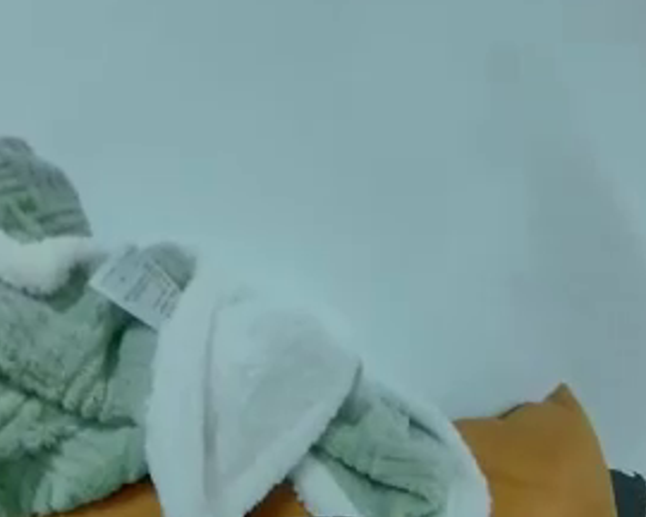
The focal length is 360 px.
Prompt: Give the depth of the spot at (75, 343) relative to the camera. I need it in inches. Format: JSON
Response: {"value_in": 9.5}

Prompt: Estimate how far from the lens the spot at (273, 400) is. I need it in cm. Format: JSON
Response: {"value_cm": 27.7}

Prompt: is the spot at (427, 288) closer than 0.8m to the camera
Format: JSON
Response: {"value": true}

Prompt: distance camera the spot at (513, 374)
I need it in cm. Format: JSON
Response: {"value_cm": 58.8}

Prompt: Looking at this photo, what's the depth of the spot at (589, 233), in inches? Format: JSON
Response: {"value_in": 26.1}

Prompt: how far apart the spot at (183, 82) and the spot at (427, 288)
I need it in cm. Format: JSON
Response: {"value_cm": 48.7}

